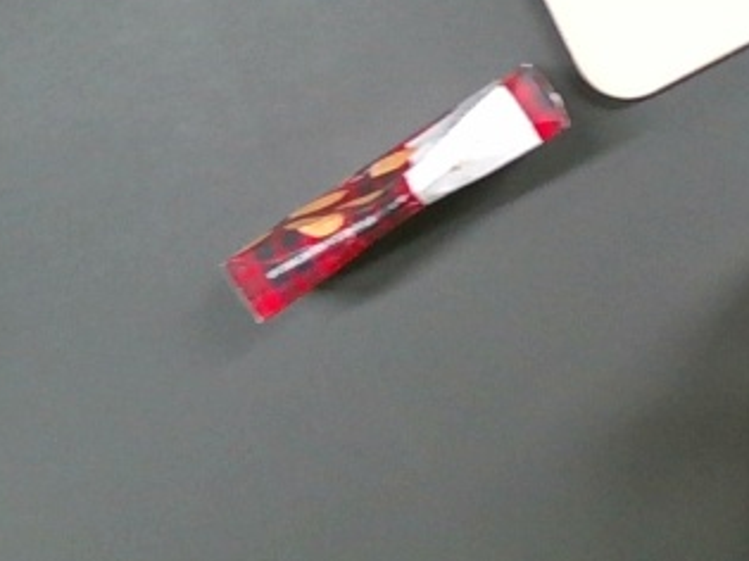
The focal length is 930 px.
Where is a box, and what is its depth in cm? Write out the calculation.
Position in the image: (398, 193)
Endpoints: (236, 293), (554, 90)
Size in pixels = sqrt((554 - 236)^2 + (293 - 90)^2) = 377 px
Actual size ≈ 21.3 cm
Distance from the camera = focal length * actual size / size in pixels = 930 * 21.3 / 377 = 52.5 cm
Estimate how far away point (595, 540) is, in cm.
66.6
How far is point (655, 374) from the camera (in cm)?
63.7
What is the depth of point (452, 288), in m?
0.628
